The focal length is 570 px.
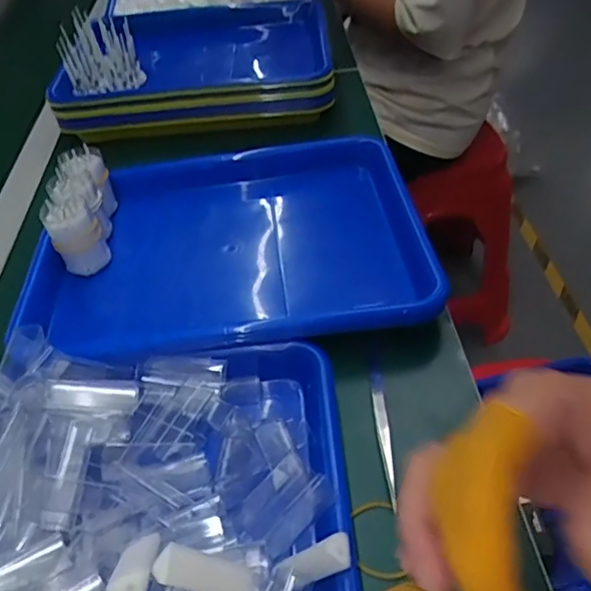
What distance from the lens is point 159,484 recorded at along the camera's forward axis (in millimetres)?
337

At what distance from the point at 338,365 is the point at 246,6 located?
2.355 feet

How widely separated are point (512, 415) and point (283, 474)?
177 mm

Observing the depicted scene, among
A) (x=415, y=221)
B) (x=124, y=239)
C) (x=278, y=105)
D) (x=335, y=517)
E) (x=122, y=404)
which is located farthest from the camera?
(x=278, y=105)

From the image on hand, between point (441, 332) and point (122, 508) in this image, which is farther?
point (441, 332)

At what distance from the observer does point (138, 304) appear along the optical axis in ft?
1.86

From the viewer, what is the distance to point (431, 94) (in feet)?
3.36

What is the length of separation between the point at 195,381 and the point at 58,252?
19.6cm

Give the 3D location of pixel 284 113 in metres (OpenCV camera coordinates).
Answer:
(-0.013, -0.219, 0.685)

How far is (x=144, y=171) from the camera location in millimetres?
606

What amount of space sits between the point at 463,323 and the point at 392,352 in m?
0.97

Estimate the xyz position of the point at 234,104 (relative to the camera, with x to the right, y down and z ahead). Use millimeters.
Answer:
(-73, -230, 685)

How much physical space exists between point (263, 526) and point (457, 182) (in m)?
0.94

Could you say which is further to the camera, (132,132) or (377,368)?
(132,132)

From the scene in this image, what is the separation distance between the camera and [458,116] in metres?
1.05

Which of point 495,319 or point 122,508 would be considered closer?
point 122,508

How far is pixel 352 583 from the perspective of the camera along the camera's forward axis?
29.3 cm

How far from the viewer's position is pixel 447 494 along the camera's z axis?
0.21m

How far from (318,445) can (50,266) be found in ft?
0.93

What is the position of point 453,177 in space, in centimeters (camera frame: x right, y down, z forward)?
(31.2, -23.3, 112.2)

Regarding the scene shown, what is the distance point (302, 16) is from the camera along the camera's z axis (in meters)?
0.83

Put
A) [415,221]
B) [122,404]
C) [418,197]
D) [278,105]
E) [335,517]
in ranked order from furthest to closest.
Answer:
[418,197] → [278,105] → [415,221] → [122,404] → [335,517]

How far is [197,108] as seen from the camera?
0.70 metres
